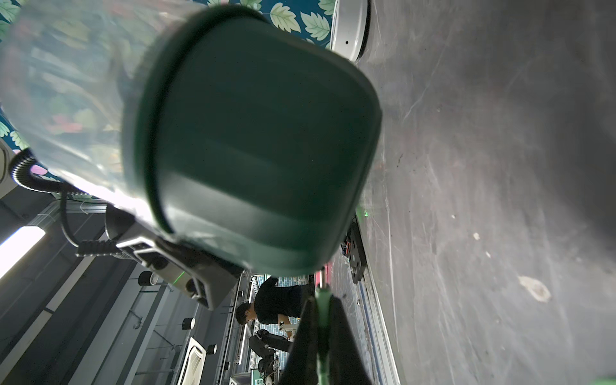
* **camera range to pixel x=398, y=183:** 23 cm
* **d_depth(pixel x=455, y=173, pixel x=491, y=303):** 3 cm
* **pixel x=525, y=62 depth (from camera):** 10 cm
